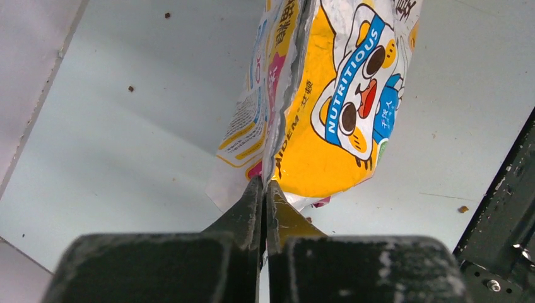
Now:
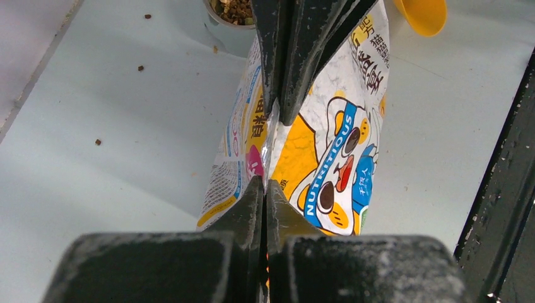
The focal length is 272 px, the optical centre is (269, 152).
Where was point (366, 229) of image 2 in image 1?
[387, 176]
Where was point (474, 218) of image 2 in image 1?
[507, 168]
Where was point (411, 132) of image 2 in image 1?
[444, 76]
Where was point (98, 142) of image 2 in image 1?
[130, 89]
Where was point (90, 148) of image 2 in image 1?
[124, 94]
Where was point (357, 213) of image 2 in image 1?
[376, 143]
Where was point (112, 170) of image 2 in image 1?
[144, 115]
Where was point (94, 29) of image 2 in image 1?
out of view
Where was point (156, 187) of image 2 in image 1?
[183, 131]
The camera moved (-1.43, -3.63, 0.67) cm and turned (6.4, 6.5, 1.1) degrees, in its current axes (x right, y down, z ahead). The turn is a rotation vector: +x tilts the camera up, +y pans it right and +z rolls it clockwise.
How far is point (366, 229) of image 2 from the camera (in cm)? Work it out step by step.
In image 1: (387, 176)
Lens distortion: small
Without the rotation = (387, 176) rotated by (-6.4, -6.5, -1.1) degrees = (354, 203)
Parallax in y = 203 - 229 = -26 px
Pixels from centre = 203 - 152 = 51 px
Depth = (focal length * move down - pixels from centre * move ahead) / parallax = (272 * (-3.63) - 51 * 0.67) / (-26) = (-987.36 - 34.17) / (-26) = -1021.53 / (-26) = 39.3 cm
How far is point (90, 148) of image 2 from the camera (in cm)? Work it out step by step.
In image 1: (124, 94)
Lens distortion: small
Without the rotation = (124, 94) rotated by (-6.4, -6.5, -1.1) degrees = (84, 125)
Parallax in y = 125 - 148 = -23 px
Pixels from centre = 125 - 152 = -27 px
Depth = (focal length * move down - pixels from centre * move ahead) / parallax = (272 * (-3.63) - (-27) * 0.67) / (-23) = (-987.36 - (-18.09)) / (-23) = -969.27 / (-23) = 42.1 cm
